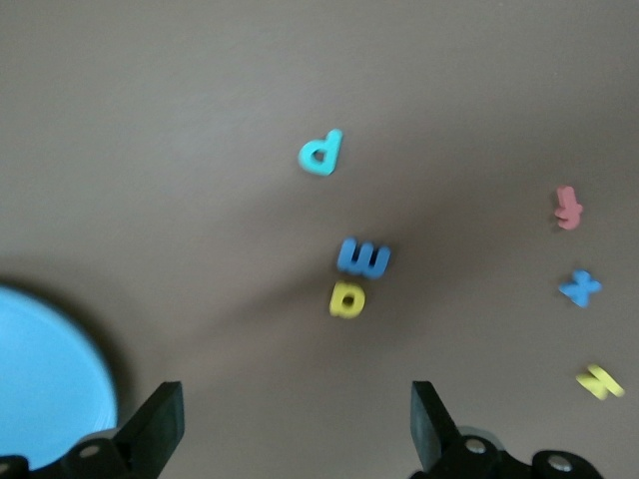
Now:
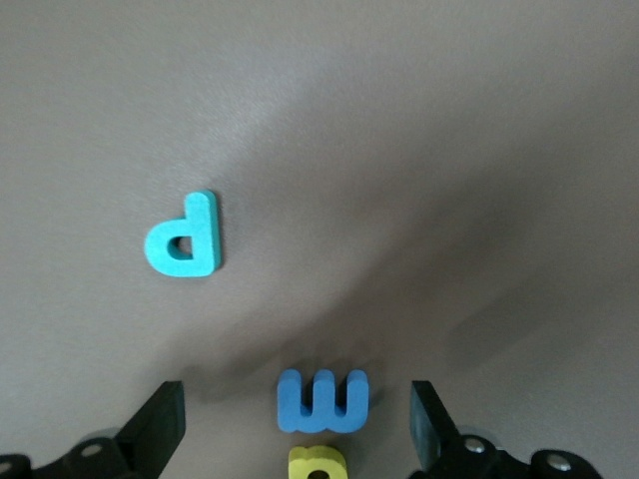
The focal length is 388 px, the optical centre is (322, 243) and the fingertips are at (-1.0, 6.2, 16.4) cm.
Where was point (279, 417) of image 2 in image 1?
[338, 261]
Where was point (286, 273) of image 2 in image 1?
[364, 185]
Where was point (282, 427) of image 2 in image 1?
[338, 267]
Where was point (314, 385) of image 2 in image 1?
[361, 248]
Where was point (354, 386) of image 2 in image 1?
[383, 253]
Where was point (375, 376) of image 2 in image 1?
[393, 253]
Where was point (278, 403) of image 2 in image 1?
[340, 254]
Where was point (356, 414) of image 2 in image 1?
[378, 270]
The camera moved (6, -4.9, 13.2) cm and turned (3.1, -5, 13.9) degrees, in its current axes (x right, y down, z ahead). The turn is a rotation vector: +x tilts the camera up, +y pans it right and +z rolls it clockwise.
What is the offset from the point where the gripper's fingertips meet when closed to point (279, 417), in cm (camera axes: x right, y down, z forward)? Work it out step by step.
Match in image 1: (338, 261)
Lens distortion: small
Corrected for the turn = (338, 261) rotated by (-3.1, 5, -13.9) degrees = (378, 274)
Shift in y = 274 - 417 = -143 px
Pixels from centre = 274 - 243 = 31 px
Depth = (focal length * move down - pixels from centre * move ahead) / shift = (388 * (-4.9) - 31 * 13.2) / (-143) = (-1901.2 - 409.2) / (-143) = -2310.4 / (-143) = 16.2 cm
Right of the camera = (x - centre x) * depth / focal length = (279 - 322) * 16.2 / 388 = -1.8 cm
Down from the camera = (y - centre y) * depth / focal length = (417 - 243) * 16.2 / 388 = 7.3 cm
From the fingertips = (right, down, depth) - fingertips = (-1.8, 7.3, 16.2) - (-1.0, 6.2, 16.4) = (-0.8, 1.1, -0.2) cm
If I closed now, would that point be between the fingertips? maybe
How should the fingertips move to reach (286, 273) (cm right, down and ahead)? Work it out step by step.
Match in image 1: (364, 185)
Lens distortion: small
Corrected for the turn = (364, 185) rotated by (-3.1, 5, -13.9) degrees = (385, 193)
Shift in x = 385 - 286 = 99 px
Pixels from centre = 385 - 322 = 63 px
Depth = (focal length * move right - pixels from centre * move ahead) / shift = (388 * 6 - 63 * 13.2) / 99 = (2328 - 831.6) / 99 = 1496.4 / 99 = 15.1 cm
Right of the camera = (x - centre x) * depth / focal length = (286 - 322) * 15.1 / 388 = -1.4 cm
Down from the camera = (y - centre y) * depth / focal length = (273 - 243) * 15.1 / 388 = 1.2 cm
From the fingertips = (right, down, depth) - fingertips = (-1.4, 1.2, 15.1) - (-1.0, 6.2, 16.4) = (-0.4, -5.0, -1.3) cm
If I closed now, would that point be between the fingertips? no
